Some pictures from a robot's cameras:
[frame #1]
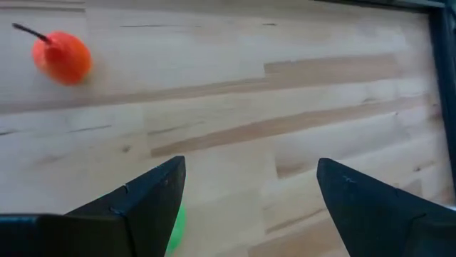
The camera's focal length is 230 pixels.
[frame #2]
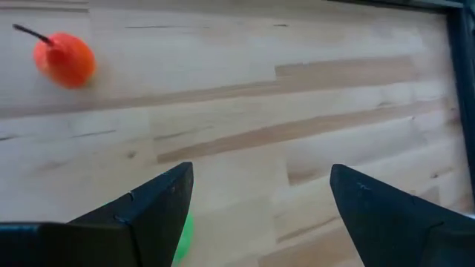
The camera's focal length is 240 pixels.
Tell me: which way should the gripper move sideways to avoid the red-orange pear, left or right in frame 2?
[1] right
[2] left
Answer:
1
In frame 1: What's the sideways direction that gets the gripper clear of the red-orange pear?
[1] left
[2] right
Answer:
2
